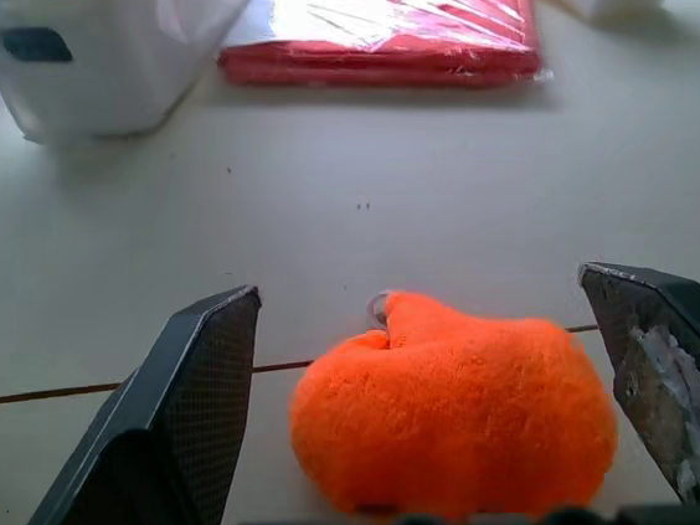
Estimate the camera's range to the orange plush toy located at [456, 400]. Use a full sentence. Looking through the camera, the orange plush toy located at [456, 400] is about 0.120 m away.
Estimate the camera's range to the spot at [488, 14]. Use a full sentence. Looking through the camera, the spot at [488, 14] is about 0.339 m away.
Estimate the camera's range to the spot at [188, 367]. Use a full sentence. Looking through the camera, the spot at [188, 367] is about 0.070 m away.
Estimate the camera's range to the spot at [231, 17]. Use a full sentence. Looking through the camera, the spot at [231, 17] is about 0.358 m away.
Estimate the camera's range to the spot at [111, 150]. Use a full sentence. Looking through the camera, the spot at [111, 150] is about 0.263 m away.
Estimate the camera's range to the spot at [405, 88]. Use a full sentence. Looking through the camera, the spot at [405, 88] is about 0.297 m away.
